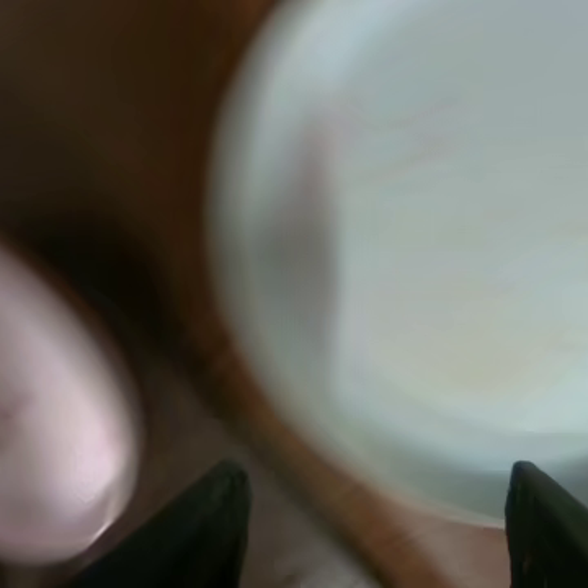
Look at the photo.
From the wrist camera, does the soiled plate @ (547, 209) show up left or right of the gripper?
right
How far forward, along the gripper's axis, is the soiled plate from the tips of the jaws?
~9.2 centimeters
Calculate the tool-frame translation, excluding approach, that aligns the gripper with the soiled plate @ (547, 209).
5.5 centimeters right and 2.5 centimeters up
